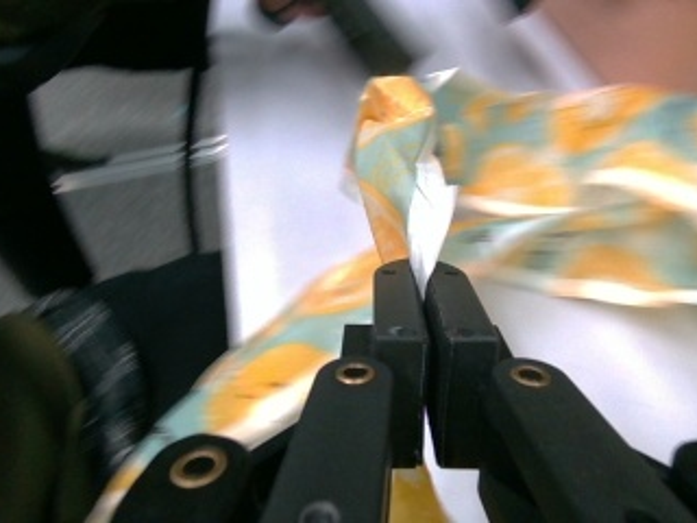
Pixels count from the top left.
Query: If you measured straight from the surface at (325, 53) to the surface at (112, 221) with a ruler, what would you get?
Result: 880mm
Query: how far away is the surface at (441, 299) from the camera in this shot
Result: 86mm
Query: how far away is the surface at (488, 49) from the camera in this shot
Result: 277mm
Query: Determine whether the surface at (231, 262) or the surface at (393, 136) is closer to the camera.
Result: the surface at (393, 136)
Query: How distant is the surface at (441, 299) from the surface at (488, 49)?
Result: 242mm
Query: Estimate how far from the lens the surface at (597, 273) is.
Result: 180mm
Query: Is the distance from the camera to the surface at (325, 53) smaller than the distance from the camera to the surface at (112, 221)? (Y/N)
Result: Y
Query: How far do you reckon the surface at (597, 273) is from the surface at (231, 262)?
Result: 150mm
